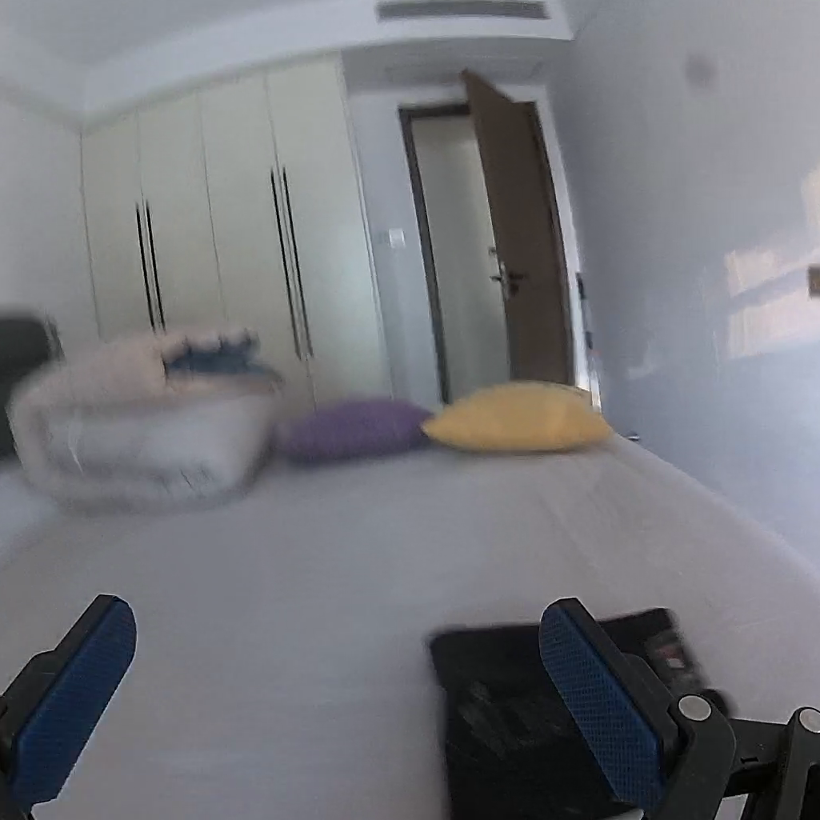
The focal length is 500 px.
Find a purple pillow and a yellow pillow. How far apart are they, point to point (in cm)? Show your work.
Purple pillow: at (353, 429), depth ≈ 128.0 cm
Yellow pillow: at (509, 418), depth ≈ 113.5 cm
Difference across the image ≈ 37.1 cm
Depth difference = 128.0 - 113.5 = 14.5 cm
Total distance = sqrt(difference across the image^2 + depth difference^2) = sqrt(37.1^2 + 14.5^2) = 39.8 cm
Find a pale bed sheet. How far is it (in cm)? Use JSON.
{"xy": [255, 778], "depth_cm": 42.2}
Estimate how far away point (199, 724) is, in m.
0.51
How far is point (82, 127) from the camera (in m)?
2.24
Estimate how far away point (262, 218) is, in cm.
247.9
